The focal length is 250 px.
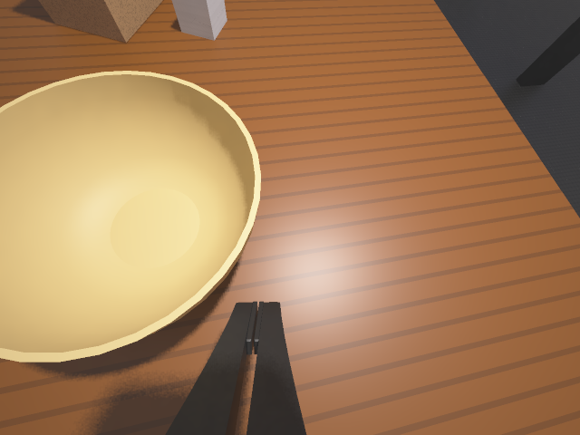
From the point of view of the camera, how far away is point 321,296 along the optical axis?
6.57 inches

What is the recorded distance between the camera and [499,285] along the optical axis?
7.03 inches

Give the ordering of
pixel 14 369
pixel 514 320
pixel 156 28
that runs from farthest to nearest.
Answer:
pixel 156 28 > pixel 514 320 > pixel 14 369

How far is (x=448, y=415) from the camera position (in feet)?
0.479

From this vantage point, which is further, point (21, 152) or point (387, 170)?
point (387, 170)

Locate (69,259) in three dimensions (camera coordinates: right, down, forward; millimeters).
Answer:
(-134, 26, 151)

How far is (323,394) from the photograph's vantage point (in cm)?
14.6

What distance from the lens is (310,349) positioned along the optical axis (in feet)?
0.506

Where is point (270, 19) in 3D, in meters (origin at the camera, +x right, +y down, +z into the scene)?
(-0.022, -0.222, 0.278)

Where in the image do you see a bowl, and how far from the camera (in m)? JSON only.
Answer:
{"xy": [116, 210], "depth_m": 0.175}

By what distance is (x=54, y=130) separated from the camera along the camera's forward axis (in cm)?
14.9

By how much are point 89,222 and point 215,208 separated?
0.272ft

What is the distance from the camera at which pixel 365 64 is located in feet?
0.853

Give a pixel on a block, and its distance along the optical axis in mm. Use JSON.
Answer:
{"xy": [200, 16], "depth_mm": 239}

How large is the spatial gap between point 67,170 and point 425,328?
0.838ft

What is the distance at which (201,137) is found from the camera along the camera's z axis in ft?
0.557

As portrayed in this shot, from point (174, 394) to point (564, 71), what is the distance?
2.358m

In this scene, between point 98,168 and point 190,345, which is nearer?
point 190,345

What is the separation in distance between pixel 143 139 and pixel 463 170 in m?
0.258
